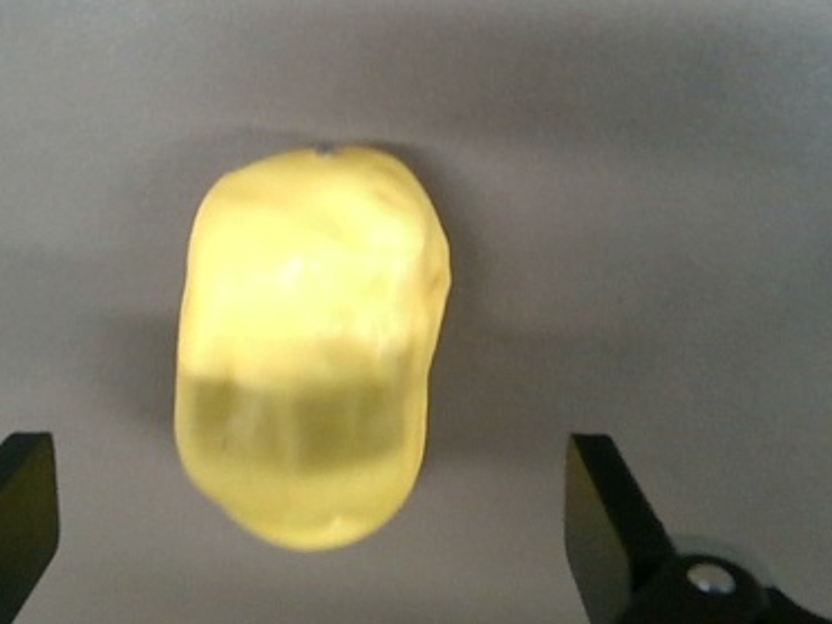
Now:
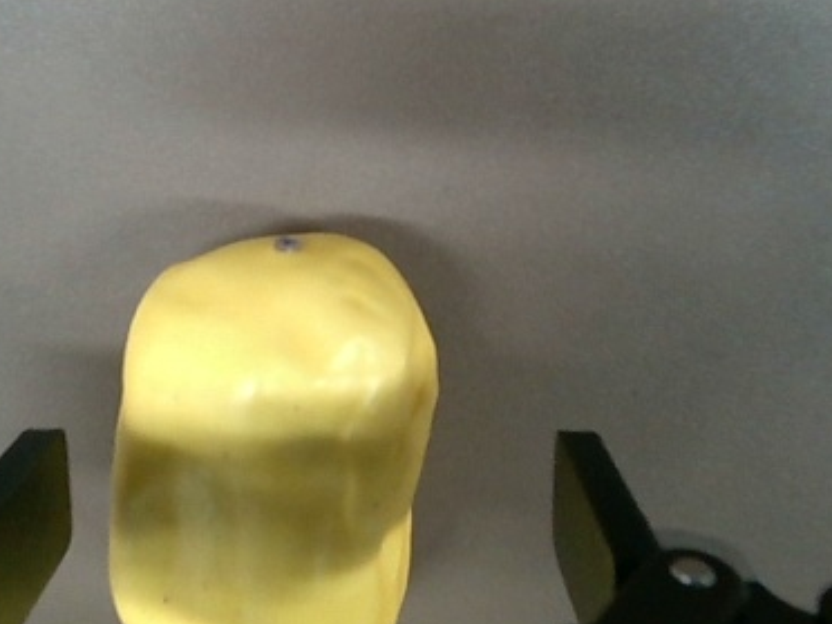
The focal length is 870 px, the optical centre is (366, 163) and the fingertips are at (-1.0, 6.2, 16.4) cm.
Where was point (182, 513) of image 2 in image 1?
[237, 372]
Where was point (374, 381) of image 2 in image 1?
[398, 259]
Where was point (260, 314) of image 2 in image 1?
[304, 204]
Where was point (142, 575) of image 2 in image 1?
[203, 427]
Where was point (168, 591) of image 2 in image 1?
[226, 438]
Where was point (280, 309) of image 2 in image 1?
[321, 200]
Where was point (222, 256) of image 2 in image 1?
[271, 160]
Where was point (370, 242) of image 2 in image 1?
[394, 158]
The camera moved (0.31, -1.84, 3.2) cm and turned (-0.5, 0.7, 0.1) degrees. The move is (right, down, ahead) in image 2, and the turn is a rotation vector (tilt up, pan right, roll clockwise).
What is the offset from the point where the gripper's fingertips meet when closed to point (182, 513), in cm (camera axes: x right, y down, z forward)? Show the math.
Match in image 1: (237, 372)
Lens distortion: small
Without the rotation = (237, 372) rotated by (0.5, -0.7, -0.1) degrees = (227, 365)
Disparity in y = 365 − 513 = -148 px
Pixels from centre = 365 − 163 = 202 px
Depth = (focal length × move down − pixels from centre × move ahead) ÷ disparity = (870 × (-1.84) − 202 × 3.2) ÷ (-148) = (-1600.8 − 646.4) ÷ (-148) = -2247.2 ÷ (-148) = 15.2 cm
Right of the camera = (x − centre x) × depth ÷ focal length = (182 − 366) × 15.2 ÷ 870 = -3.2 cm
Down from the camera = (y − centre y) × depth ÷ focal length = (513 − 163) × 15.2 ÷ 870 = 6.1 cm
Offset = (right, down, depth) − fingertips = (-3.2, 6.1, 15.2) − (-1.0, 6.2, 16.4) = (-2.2, -0.1, -1.2) cm
Between the fingers? maybe
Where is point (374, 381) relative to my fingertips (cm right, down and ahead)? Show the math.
Match in image 1: (398, 259)
Lens distortion: small
Without the rotation = (398, 259) rotated by (0.5, -0.7, -0.1) degrees = (387, 251)
Disparity in y = 251 − 381 = -130 px
Pixels from centre = 251 − 163 = 88 px
Depth = (focal length × move down − pixels from centre × move ahead) ÷ disparity = (870 × (-1.84) − 88 × 3.2) ÷ (-130) = (-1600.8 − 281.6) ÷ (-130) = -1882.4 ÷ (-130) = 14.5 cm
Right of the camera = (x − centre x) × depth ÷ focal length = (374 − 366) × 14.5 ÷ 870 = 0.1 cm
Down from the camera = (y − centre y) × depth ÷ focal length = (381 − 163) × 14.5 ÷ 870 = 3.6 cm
Offset = (right, down, depth) − fingertips = (0.1, 3.6, 14.5) − (-1.0, 6.2, 16.4) = (1.1, -2.6, -1.9) cm
Between the fingers? no
